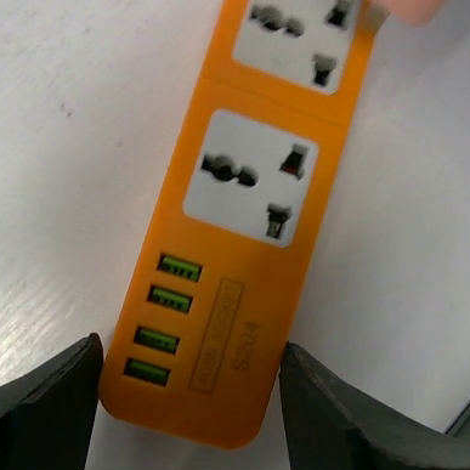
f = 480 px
(1) Please say distance from gripper finger tip until the orange plastic power strip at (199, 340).
Solution: 0.6 inches
